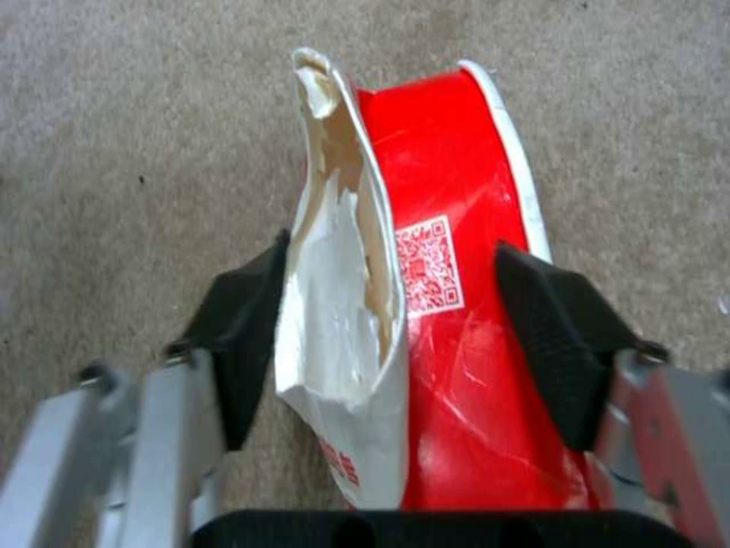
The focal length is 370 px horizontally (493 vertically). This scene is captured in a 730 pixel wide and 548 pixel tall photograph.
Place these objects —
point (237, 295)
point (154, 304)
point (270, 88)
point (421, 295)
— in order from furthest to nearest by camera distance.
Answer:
point (270, 88) → point (154, 304) → point (421, 295) → point (237, 295)

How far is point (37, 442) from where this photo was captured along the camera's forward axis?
63 mm

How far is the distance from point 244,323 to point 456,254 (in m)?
0.076

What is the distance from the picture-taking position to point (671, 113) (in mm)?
172

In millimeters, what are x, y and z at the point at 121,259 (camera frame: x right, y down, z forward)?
(-116, -7, 172)

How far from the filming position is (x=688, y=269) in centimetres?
14.8

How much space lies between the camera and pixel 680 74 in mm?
178

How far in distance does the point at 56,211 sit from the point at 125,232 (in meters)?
0.042

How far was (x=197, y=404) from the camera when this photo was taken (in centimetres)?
7.1

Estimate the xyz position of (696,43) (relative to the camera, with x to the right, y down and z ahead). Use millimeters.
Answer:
(164, -88, 183)

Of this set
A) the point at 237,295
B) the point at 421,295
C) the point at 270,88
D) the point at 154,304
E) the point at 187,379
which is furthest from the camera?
the point at 270,88

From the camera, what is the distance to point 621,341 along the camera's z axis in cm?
8.4

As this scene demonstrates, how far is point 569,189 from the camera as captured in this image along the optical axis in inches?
6.43

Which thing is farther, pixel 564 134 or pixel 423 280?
pixel 564 134

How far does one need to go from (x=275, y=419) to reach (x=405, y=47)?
0.156m

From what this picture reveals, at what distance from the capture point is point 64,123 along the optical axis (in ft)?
0.666

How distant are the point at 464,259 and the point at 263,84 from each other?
13.6 centimetres

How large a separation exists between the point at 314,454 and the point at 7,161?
20.7cm

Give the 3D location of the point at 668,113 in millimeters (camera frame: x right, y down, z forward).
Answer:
(140, -58, 172)

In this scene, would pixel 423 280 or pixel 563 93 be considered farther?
pixel 563 93

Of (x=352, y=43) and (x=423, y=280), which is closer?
(x=423, y=280)

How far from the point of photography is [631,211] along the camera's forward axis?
0.158 metres
